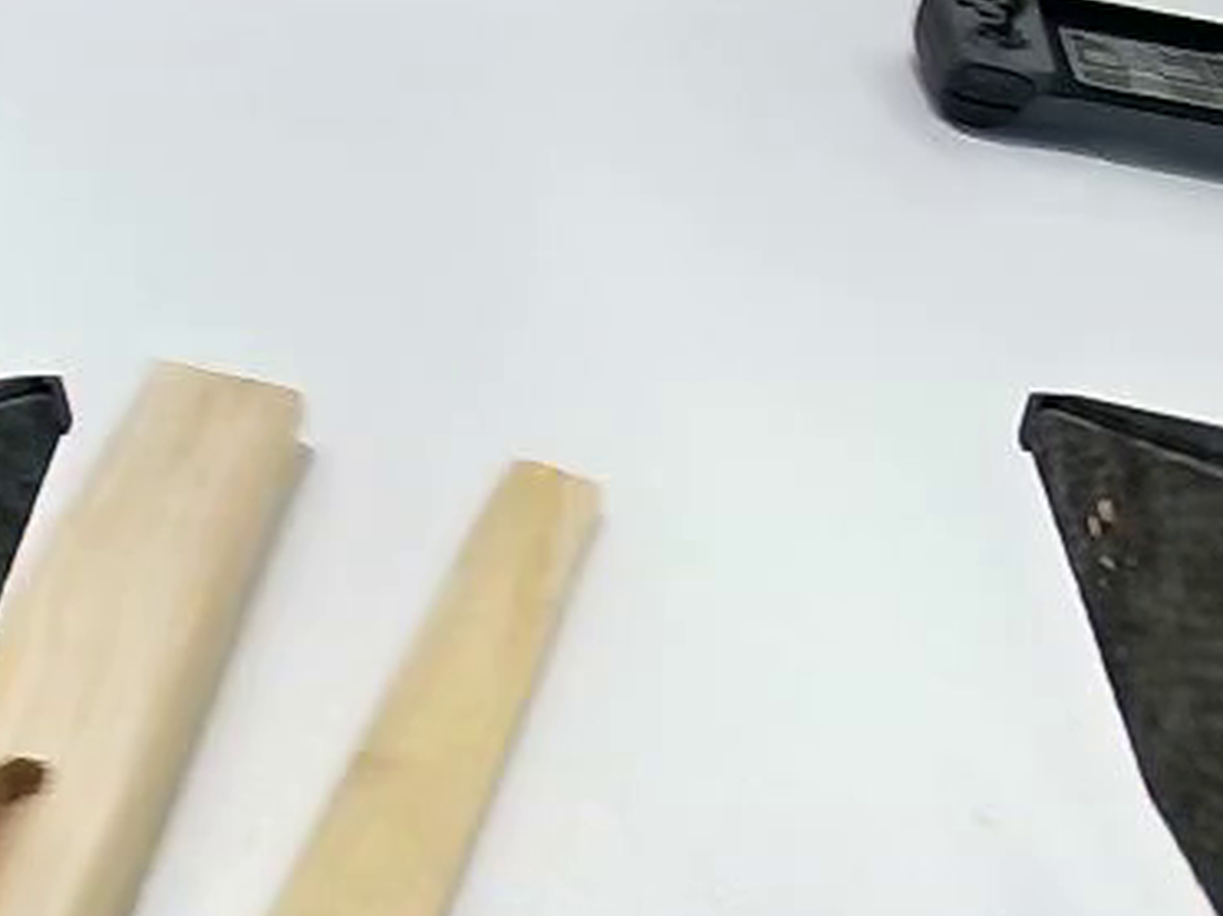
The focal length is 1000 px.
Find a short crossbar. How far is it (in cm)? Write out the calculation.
Position in the image: (413, 792)
Opposite edges: (356, 757), (480, 819)
Span in the image = √((480 - 356)² + (819 - 757)²) = 139 px
Physical span ≈ 2.4 cm
Distance from the camera = focal length × physical span / span in the image = 1000 × 2.4 / 139 = 17.3 cm
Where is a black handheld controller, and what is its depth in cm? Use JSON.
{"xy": [1171, 87], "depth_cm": 41.2}
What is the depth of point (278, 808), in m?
0.169
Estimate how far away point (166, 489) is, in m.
0.208
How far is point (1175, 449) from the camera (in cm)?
7.7
